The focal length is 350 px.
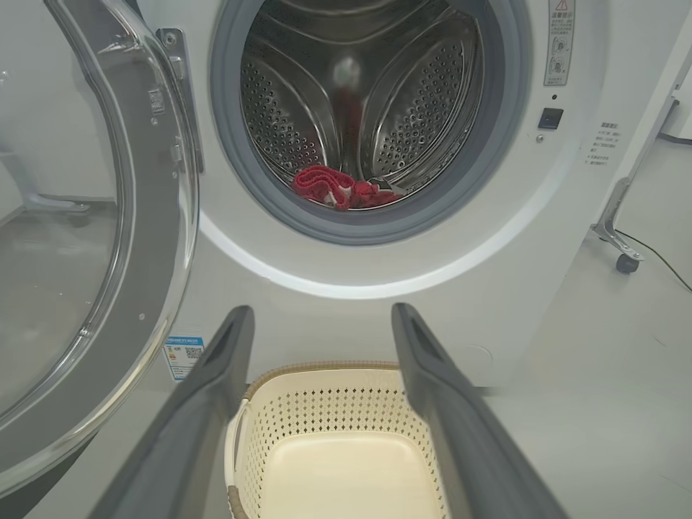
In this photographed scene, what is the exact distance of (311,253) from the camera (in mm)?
439

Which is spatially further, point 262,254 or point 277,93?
point 277,93

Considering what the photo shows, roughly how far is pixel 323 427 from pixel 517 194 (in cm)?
39.3

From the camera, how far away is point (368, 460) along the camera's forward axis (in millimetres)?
488

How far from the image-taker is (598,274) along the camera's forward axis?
0.979m

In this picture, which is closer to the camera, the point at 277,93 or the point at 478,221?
the point at 478,221

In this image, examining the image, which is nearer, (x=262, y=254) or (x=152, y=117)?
(x=152, y=117)

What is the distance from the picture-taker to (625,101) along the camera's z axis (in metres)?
0.346

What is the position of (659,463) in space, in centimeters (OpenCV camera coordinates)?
(46.9, 30.5, 54.5)

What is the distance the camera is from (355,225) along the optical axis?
42.3 centimetres

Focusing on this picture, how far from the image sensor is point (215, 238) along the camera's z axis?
39.7 centimetres

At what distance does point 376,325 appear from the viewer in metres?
0.489

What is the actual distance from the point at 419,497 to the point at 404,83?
0.624 metres

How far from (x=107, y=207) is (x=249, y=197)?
6.53 inches

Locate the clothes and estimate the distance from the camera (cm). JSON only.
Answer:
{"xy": [342, 189], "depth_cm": 47.1}

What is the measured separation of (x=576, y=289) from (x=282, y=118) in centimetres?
80.6

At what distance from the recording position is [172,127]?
0.680ft

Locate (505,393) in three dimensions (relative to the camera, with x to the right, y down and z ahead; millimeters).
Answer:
(268, 226, 617)
